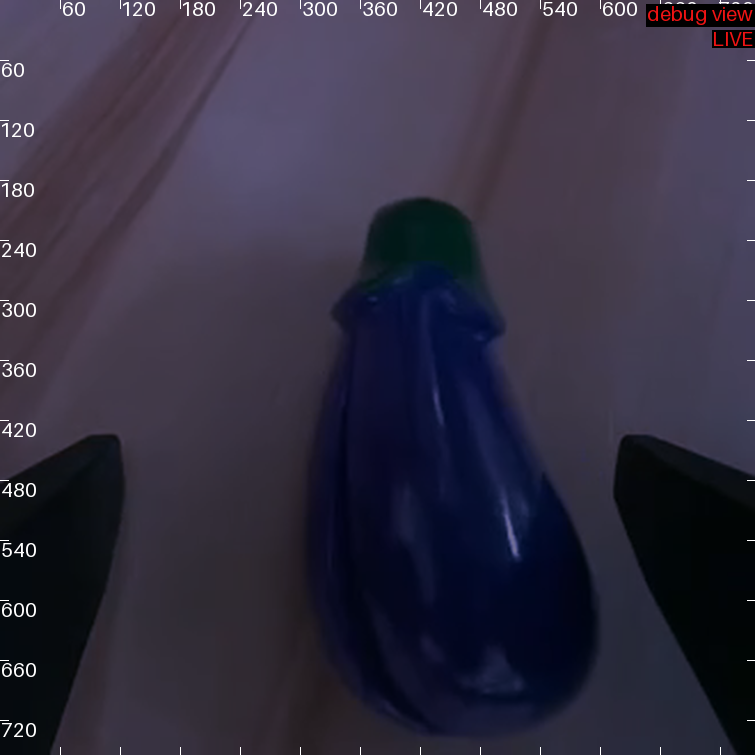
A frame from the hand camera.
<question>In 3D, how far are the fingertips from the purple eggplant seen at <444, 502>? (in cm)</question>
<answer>1.8 cm</answer>
